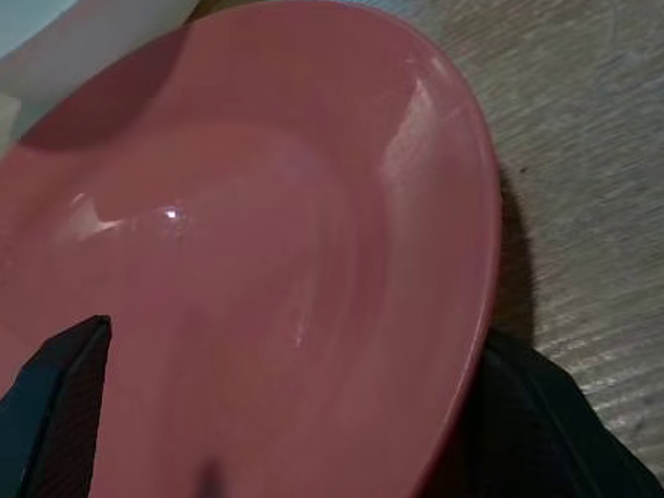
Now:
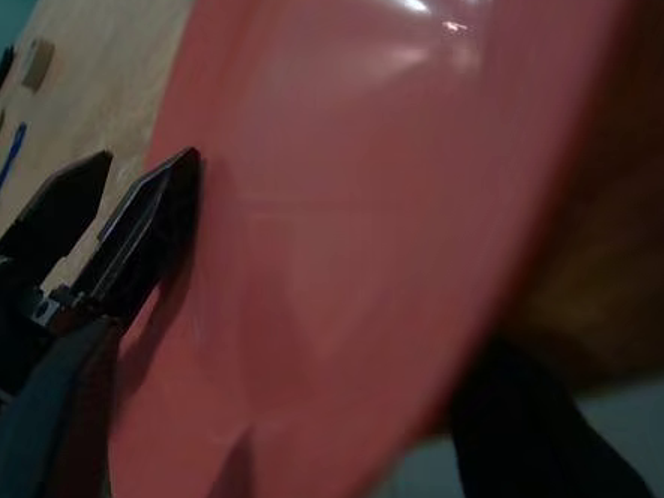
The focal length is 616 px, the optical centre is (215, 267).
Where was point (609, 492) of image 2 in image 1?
on the gripper
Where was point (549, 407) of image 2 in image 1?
on the gripper
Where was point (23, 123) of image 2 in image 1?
out of view
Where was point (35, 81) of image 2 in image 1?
out of view
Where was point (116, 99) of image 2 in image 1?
out of view
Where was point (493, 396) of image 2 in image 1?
on the gripper
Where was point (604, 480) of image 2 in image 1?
on the gripper
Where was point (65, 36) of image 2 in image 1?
out of view
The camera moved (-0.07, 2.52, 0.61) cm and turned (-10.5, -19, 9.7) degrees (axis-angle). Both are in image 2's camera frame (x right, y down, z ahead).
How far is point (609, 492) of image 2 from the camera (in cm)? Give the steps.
Match in image 1: it moves with the camera, so can't triangulate
Estimated depth ≈ 6.7 cm
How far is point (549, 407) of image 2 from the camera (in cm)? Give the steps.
Match in image 1: it moves with the camera, so can't triangulate
Estimated depth ≈ 7.5 cm
